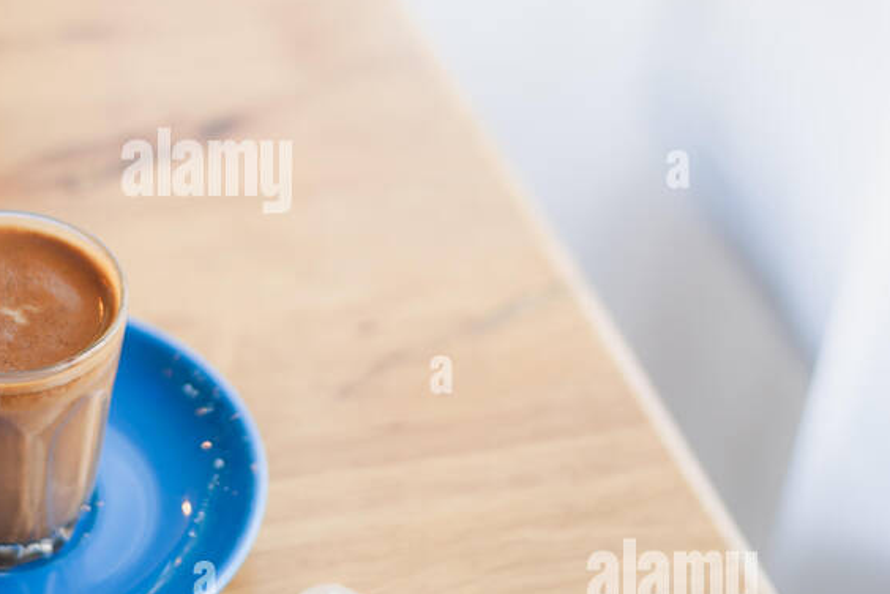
Input: What's the depth of the glass coffee cup in this frame?
A: 1.482 meters
B: 0.766 meters
Output: B
